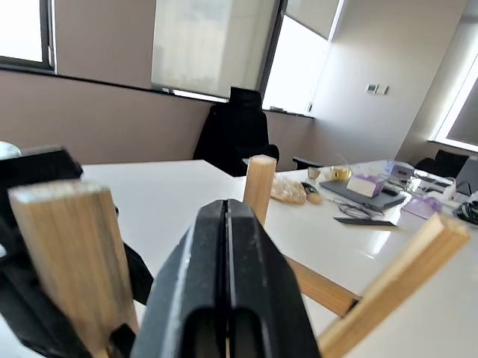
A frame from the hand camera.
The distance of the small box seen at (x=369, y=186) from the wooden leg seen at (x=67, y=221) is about 95.5 centimeters.
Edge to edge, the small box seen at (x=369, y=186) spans 7.7 centimeters.
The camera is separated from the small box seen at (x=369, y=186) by 85.0 centimeters.
